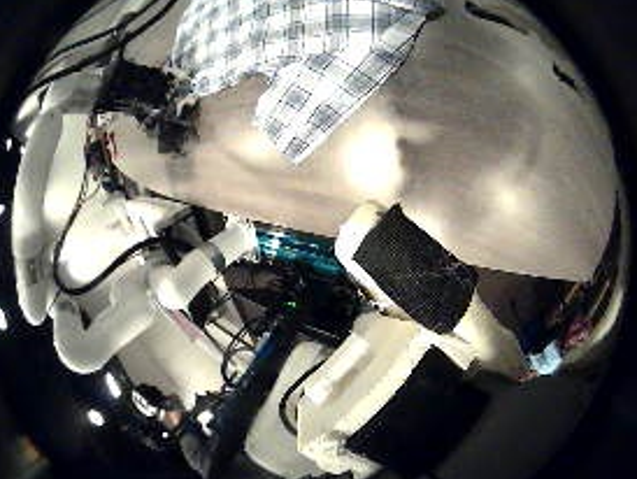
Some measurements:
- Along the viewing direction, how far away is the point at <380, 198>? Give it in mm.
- around 254 millimeters
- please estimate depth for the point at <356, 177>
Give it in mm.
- around 252 millimeters
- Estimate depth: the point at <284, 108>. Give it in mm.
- around 231 millimeters
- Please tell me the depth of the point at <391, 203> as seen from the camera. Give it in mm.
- around 251 millimeters
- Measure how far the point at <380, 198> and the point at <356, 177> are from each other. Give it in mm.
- around 47 millimeters
